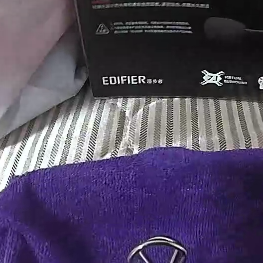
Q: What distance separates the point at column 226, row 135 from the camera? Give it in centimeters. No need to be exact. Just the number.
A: 19
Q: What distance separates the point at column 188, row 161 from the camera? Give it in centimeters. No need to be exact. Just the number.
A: 12
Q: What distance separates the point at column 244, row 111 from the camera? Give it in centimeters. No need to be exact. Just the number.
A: 20
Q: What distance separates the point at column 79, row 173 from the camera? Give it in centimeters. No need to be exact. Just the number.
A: 12
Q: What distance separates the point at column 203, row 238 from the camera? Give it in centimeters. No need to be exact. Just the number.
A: 12
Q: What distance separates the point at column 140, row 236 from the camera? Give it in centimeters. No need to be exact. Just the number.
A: 12
